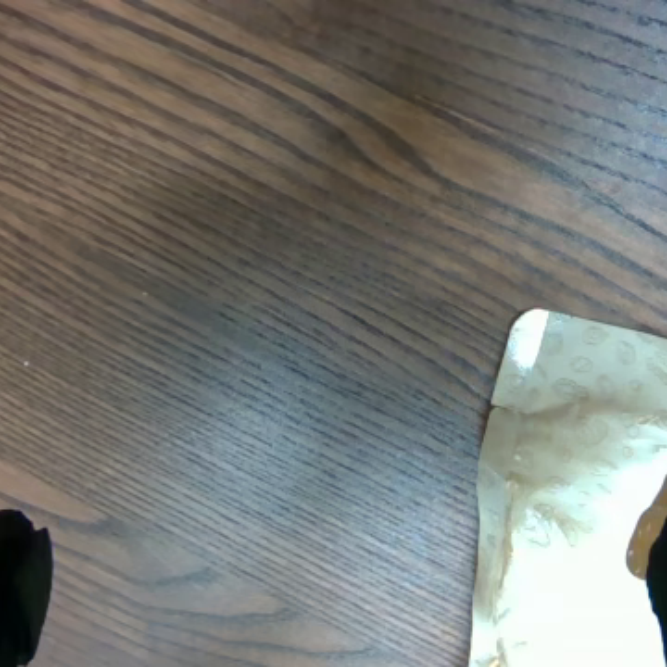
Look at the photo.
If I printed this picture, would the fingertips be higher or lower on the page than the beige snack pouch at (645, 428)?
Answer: In the picture, the fingertips appear lower than the beige snack pouch at (645, 428).
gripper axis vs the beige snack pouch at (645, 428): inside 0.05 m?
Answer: Nope
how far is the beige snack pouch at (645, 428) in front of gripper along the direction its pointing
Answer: 2.4 in in the pointing direction.
